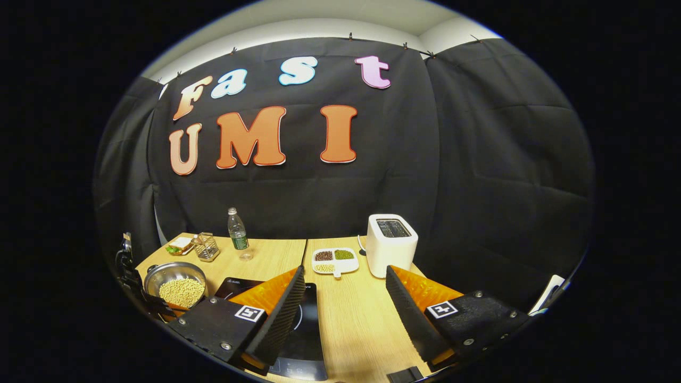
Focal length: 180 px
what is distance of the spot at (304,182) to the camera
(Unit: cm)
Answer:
77.1
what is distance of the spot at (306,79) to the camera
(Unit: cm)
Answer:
66.4
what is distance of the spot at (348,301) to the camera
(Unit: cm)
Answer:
36.1
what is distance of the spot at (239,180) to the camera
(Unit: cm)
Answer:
71.9
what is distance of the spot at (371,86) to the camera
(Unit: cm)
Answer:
71.5
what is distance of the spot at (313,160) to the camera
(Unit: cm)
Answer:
75.6
